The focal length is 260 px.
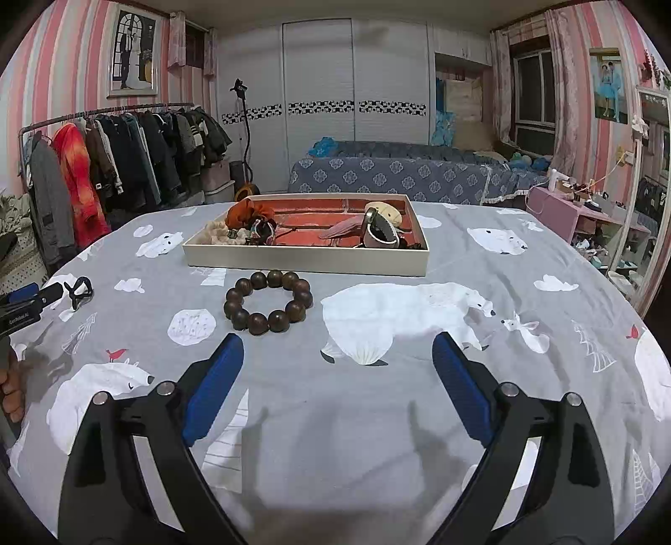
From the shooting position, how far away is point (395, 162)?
144.7cm

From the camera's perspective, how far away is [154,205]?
1517mm

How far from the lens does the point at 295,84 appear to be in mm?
2827

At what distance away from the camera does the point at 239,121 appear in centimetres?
308.8

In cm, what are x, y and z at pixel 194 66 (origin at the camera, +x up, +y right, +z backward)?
(262.3, -183.5, -222.8)

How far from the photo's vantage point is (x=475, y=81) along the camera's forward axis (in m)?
2.61

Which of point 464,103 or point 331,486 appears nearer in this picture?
point 331,486

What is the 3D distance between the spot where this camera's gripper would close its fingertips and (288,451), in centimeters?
8.4

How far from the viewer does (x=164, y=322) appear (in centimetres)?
23.7

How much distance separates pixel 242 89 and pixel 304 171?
202.8 cm

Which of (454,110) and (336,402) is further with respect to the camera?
(454,110)

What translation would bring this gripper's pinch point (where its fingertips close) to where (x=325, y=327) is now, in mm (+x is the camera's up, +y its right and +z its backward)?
(-19, -10, -104)

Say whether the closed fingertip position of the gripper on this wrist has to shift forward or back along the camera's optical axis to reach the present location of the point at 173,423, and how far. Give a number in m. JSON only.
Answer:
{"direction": "back", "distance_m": 0.077}

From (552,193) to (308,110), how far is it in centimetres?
301.7

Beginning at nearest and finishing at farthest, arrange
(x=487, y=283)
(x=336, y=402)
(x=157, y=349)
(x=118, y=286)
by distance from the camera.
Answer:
(x=336, y=402), (x=157, y=349), (x=487, y=283), (x=118, y=286)

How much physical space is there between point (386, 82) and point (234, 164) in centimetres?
230.5

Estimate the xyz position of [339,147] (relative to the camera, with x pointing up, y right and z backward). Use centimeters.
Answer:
(143.3, 5.5, -288.2)

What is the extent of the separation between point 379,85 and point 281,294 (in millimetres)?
3550

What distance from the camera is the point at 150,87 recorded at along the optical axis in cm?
161.2

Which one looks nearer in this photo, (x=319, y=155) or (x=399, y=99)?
(x=319, y=155)

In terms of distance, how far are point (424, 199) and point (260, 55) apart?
3118mm

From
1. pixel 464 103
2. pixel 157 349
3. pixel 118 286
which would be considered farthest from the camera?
pixel 464 103

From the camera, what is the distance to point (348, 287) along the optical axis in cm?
28.6

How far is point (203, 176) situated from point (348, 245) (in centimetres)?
280.9

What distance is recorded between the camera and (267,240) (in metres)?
0.36

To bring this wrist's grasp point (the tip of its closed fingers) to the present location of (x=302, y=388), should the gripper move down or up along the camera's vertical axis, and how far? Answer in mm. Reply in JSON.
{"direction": "down", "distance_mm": 53}

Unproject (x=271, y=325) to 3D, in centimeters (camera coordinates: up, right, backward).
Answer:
(-5.3, -5.7, -22.5)
